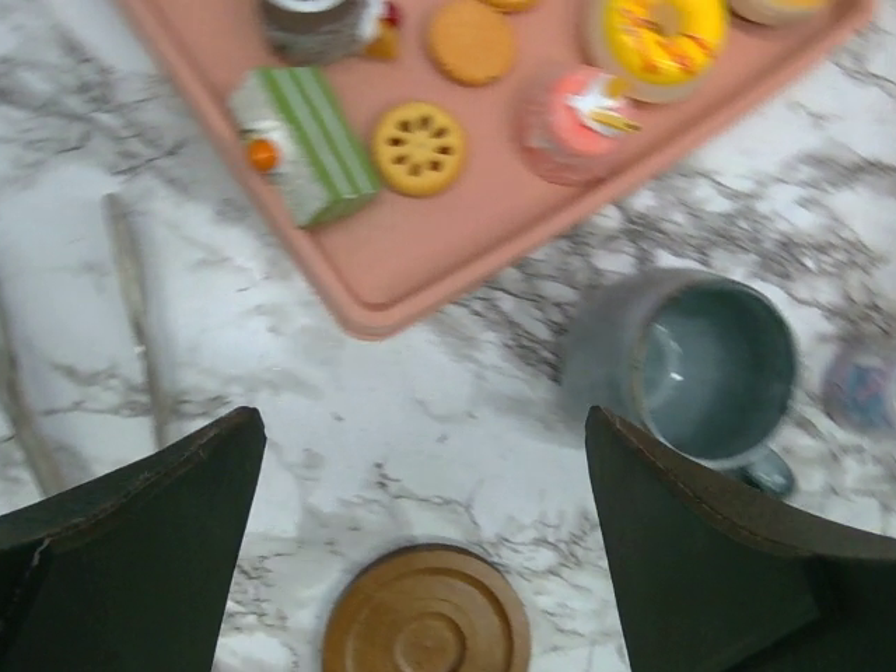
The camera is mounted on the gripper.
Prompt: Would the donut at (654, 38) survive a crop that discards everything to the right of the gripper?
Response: No.

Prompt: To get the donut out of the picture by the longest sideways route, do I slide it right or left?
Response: Left.

